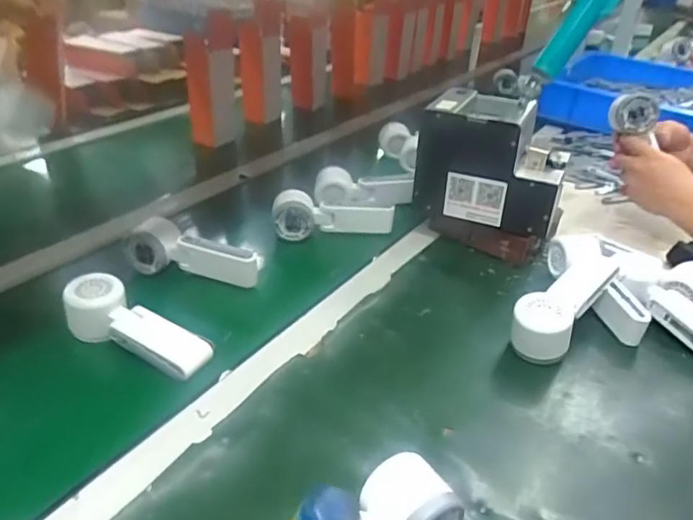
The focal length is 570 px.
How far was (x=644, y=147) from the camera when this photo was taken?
31.68 inches

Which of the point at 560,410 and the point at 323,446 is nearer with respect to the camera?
the point at 323,446

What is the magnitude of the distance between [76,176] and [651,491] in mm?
1000

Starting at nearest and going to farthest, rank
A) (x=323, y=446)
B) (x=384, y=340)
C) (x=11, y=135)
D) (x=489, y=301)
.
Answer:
(x=323, y=446)
(x=384, y=340)
(x=489, y=301)
(x=11, y=135)

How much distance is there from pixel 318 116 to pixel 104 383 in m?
0.881

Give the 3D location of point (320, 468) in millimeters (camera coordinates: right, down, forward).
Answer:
(-21, 166, 454)

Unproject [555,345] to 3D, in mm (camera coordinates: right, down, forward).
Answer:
(210, 86, 573)

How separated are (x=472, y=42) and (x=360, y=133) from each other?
932 mm

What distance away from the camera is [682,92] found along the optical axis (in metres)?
1.267

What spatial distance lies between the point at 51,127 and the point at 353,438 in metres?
0.936

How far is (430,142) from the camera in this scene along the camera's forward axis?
69.8 cm

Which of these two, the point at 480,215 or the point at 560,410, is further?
the point at 480,215

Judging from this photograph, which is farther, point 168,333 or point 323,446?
point 168,333

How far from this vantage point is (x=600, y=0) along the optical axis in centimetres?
66.3

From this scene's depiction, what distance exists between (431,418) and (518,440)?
2.96 inches

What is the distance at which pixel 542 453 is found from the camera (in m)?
0.485

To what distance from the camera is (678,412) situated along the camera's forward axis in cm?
53.0

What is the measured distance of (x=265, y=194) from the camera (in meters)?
1.069

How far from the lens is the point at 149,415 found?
599 mm

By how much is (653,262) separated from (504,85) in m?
0.862

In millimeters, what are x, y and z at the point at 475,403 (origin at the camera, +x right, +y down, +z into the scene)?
(120, 134, 531)

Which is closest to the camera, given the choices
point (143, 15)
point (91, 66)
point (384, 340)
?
point (384, 340)

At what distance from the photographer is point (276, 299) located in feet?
2.173
